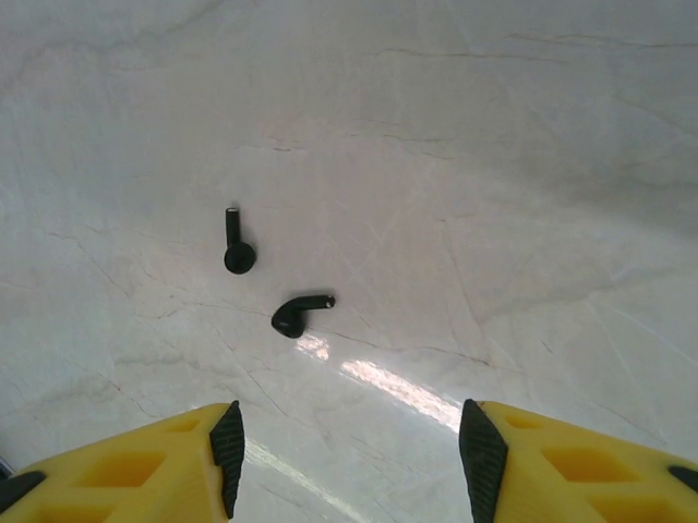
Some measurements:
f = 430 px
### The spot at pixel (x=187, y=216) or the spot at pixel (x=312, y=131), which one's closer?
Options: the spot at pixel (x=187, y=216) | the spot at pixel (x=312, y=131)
the spot at pixel (x=312, y=131)

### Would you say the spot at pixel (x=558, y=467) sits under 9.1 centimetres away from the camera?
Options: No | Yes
Yes

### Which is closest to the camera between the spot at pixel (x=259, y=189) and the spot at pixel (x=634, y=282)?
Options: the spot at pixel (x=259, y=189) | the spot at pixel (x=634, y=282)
the spot at pixel (x=634, y=282)

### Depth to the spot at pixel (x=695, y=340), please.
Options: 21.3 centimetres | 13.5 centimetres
13.5 centimetres

